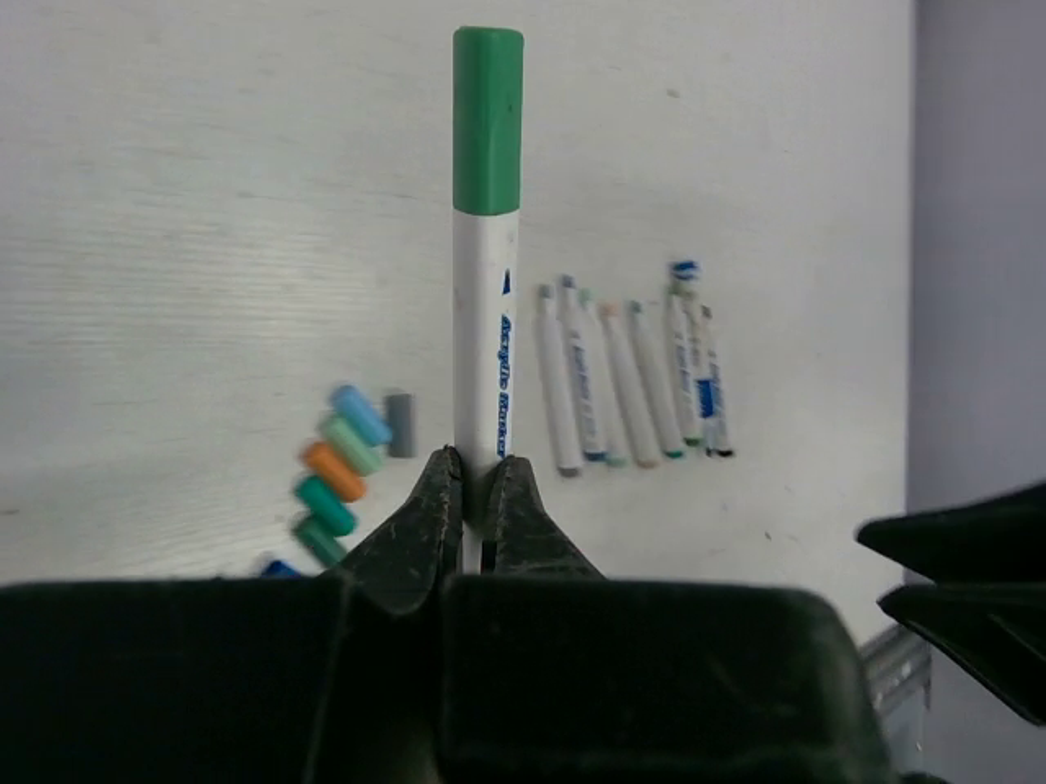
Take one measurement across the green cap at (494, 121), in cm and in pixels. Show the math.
True span ≈ 1.2 cm
Edges: (453, 121), (520, 121)
Span in the image = 520 - 453 = 67 px
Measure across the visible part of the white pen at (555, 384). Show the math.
True span ≈ 11.3 cm
Edges: (541, 287), (570, 475)
Span in the image = √((570 - 541)² + (475 - 287)²) = 190 px
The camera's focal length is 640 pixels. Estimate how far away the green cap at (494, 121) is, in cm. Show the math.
Depth = focal length × true span / span in the image = 640 × 1.2 / 67 = 11.5 cm
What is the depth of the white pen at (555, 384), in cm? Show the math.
Depth = focal length × true span / span in the image = 640 × 11.3 / 190 = 38.1 cm
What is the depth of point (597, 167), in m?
0.386
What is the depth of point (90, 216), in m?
0.232
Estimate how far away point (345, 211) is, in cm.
29.2
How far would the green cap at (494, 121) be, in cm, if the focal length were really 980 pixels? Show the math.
Depth = focal length × true span / span in the image = 980 × 1.2 / 67 = 17.6 cm
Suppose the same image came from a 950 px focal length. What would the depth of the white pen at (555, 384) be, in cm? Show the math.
Depth = focal length × true span / span in the image = 950 × 11.3 / 190 = 56.5 cm
